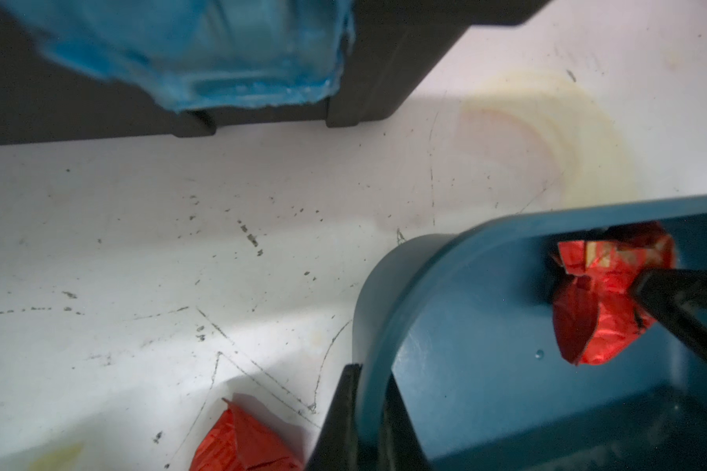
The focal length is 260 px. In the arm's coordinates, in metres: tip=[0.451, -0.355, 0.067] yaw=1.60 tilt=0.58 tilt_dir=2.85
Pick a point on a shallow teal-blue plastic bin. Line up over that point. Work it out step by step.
Shallow teal-blue plastic bin: pixel (455, 373)
Going straight down, the gripper lands at: (365, 378)
Offset right in the picture: about 0.060 m
Offset up in the picture: about -0.021 m
Picture right, in the arm's axes = (cos(yaw), sin(yaw)) = (cos(1.60), sin(1.60)) = (-0.029, 1.000)
Picture up, in the arm's axes = (-sin(yaw), cos(yaw)) = (-1.000, -0.029)
Move = offset right * picture right + offset up * picture up = 0.060 * (-0.029, 1.000) + (-0.021) * (-1.000, -0.029) = (0.019, 0.061) m
New position = tip + move = (0.451, -0.355) + (0.019, 0.061) = (0.470, -0.294) m
Length of the move = sqrt(0.019^2 + 0.061^2) = 0.064 m
Lined up before moving (within 0.02 m)? 0.064 >= 0.02, so no
